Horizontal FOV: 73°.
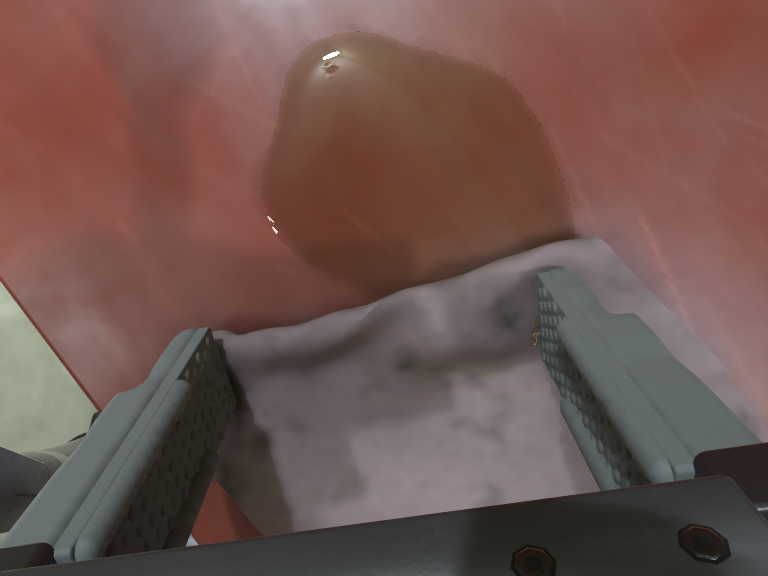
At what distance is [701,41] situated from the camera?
145 mm

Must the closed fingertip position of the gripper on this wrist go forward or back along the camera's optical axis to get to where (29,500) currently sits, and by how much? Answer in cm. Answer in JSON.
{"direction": "forward", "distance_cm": 49.2}

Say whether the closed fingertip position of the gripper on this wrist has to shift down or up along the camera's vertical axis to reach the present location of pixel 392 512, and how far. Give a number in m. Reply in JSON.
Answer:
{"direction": "down", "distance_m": 0.055}

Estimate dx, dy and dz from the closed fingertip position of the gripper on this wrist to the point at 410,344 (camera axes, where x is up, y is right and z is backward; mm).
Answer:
(-1, 10, 0)

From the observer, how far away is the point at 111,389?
6.46 inches

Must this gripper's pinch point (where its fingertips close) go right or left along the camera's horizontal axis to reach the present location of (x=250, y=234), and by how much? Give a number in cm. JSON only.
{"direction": "left", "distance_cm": 3.9}

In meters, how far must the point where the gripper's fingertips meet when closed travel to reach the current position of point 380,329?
0.004

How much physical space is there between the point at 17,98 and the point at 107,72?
2.9 centimetres

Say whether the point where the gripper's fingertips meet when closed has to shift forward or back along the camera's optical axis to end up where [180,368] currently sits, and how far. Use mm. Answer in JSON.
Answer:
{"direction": "back", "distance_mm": 23}

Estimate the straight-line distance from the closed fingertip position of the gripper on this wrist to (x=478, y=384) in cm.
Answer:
3.3

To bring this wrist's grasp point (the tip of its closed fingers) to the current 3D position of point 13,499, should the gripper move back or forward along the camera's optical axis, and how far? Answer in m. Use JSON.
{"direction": "forward", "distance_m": 0.466}

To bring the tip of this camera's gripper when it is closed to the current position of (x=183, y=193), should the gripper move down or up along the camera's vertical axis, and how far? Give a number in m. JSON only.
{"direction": "up", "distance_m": 0.044}

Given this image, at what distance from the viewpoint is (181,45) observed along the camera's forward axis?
0.153 metres

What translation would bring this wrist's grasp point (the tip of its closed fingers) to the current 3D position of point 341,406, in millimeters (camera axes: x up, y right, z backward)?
(-21, -11, -7)

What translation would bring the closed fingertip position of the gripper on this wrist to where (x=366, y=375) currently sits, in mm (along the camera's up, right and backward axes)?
(-11, -4, -6)

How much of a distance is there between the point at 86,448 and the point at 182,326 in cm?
5.9

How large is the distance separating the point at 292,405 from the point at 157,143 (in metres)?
0.089

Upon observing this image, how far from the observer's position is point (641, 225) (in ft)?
0.495

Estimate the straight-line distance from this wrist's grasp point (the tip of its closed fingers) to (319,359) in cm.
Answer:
1.9

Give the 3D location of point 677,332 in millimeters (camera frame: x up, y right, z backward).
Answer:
(-13, 85, -150)
